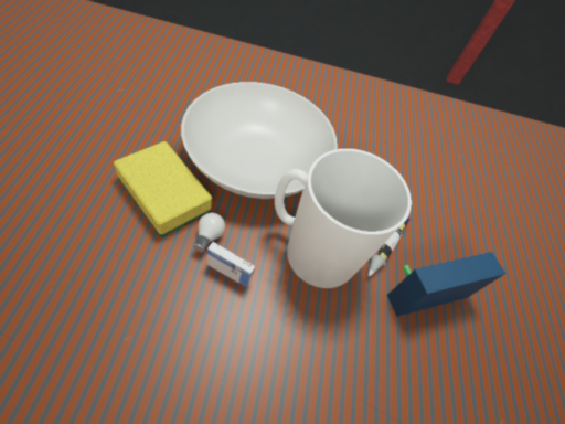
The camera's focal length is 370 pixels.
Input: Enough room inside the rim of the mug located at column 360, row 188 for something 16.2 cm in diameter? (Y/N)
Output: N
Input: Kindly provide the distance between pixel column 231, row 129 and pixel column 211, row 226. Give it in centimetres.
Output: 17.5
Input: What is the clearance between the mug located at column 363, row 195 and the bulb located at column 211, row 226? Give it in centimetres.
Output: 6.0
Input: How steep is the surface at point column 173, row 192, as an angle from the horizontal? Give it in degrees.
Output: 0
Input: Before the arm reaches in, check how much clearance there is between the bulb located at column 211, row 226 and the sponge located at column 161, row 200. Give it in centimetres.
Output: 0.9
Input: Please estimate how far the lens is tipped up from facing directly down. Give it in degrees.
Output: 36
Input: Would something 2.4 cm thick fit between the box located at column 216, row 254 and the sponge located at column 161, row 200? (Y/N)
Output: Y
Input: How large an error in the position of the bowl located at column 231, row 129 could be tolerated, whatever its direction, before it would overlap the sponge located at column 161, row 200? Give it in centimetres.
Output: 1.0
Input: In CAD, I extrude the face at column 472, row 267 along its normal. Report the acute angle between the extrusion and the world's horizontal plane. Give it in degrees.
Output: 90
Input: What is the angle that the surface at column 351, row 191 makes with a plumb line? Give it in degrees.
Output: 3
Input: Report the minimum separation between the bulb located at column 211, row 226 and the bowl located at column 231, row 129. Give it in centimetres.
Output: 3.1
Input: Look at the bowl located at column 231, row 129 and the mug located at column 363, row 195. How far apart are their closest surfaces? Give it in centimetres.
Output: 0.5
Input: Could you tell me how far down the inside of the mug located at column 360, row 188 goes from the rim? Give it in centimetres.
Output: 12.3
